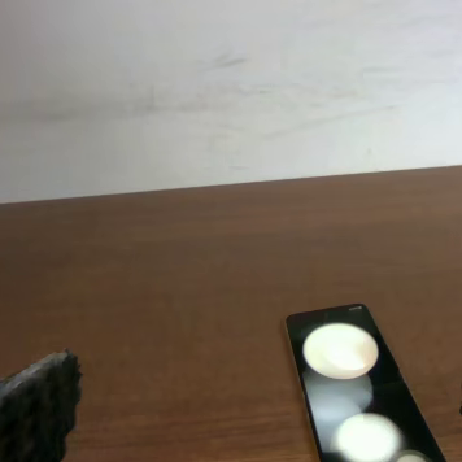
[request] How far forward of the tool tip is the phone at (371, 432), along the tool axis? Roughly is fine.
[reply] 11 cm.
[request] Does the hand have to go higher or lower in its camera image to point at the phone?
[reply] Down.
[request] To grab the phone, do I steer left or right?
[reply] Right.
